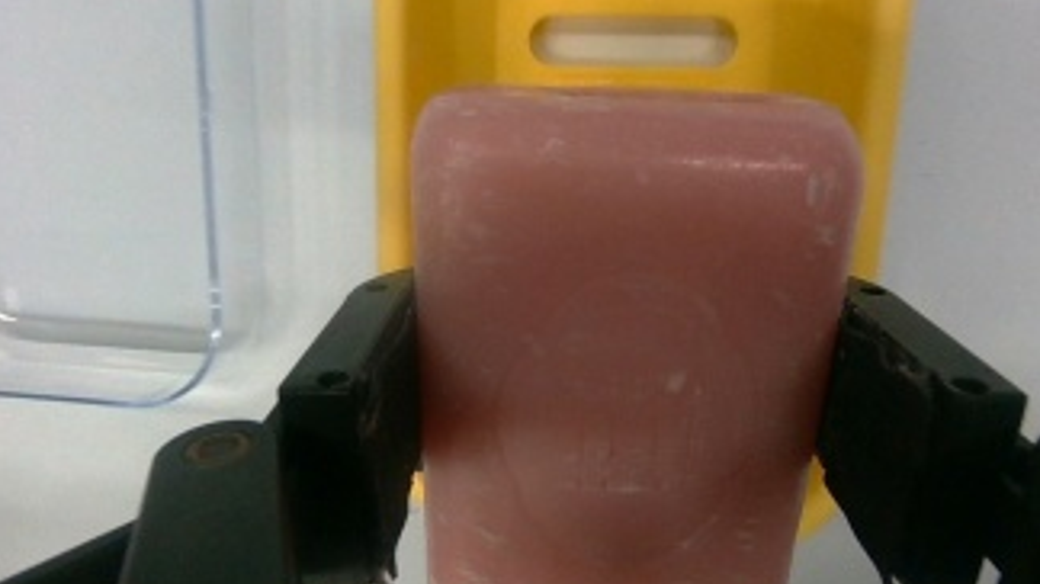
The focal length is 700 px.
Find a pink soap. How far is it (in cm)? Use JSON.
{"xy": [633, 216], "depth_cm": 6.9}
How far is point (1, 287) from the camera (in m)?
0.188
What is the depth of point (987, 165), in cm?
15.0
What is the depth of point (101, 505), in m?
0.198
